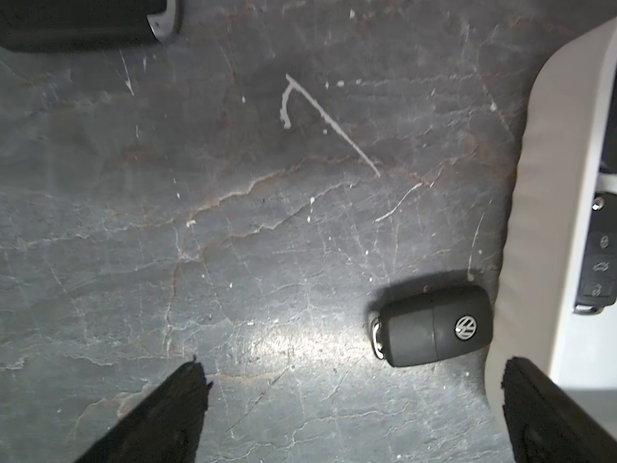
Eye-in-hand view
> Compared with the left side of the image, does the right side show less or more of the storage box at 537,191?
more
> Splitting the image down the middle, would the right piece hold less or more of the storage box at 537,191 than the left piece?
more
